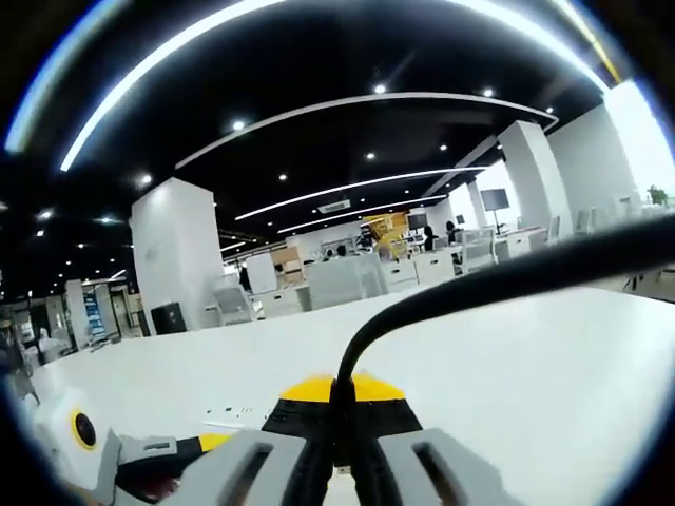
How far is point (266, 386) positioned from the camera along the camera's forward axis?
1.001ft

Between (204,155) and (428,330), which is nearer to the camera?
(428,330)

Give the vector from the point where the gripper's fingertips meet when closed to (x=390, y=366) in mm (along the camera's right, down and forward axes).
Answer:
(62, 89, 170)

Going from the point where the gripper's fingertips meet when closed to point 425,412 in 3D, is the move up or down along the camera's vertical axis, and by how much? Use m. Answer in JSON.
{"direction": "down", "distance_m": 0.091}

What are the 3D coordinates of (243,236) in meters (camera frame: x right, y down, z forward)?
(-2.233, -0.711, 4.722)

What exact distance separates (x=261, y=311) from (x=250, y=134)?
2.365 metres

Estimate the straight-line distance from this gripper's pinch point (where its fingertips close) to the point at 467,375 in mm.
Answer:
179

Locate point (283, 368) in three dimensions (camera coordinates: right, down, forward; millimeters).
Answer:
(-105, 184, 367)

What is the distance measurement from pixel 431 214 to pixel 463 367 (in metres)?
5.361

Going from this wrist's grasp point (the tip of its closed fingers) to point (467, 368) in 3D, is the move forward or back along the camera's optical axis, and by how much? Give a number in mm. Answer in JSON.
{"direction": "forward", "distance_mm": 99}

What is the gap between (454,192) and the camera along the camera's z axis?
491.4 centimetres

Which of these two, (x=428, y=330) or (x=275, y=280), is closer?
(x=428, y=330)

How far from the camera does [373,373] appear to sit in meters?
0.288

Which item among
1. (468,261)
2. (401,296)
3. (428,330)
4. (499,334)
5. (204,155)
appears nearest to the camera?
(499,334)

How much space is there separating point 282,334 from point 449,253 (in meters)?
2.016

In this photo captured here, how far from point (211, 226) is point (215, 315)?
136.1 cm

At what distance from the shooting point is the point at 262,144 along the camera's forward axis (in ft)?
9.262

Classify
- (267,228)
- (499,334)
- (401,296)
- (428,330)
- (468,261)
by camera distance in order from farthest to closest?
(267,228) > (468,261) > (401,296) > (428,330) > (499,334)

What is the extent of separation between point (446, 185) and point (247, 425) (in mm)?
5800

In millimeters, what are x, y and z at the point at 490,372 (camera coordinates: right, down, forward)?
(177, 124, 197)

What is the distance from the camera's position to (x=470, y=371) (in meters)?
0.217

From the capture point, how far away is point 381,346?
1.238 feet

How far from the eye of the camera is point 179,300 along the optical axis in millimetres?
2148

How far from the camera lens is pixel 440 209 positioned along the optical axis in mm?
4957

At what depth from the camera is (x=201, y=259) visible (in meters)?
2.614

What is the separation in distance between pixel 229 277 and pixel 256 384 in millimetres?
2270

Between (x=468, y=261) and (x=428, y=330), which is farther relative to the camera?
(x=468, y=261)
